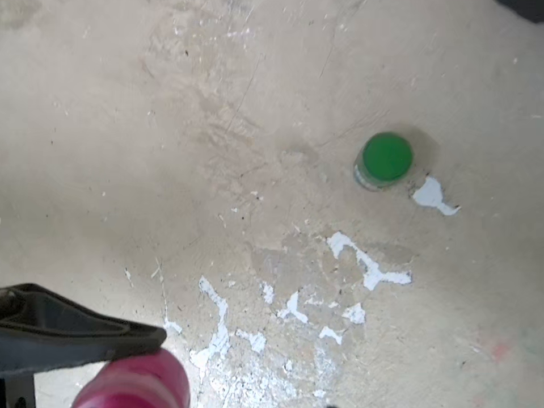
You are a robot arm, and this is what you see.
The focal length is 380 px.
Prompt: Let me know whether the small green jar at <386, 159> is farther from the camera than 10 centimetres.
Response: yep

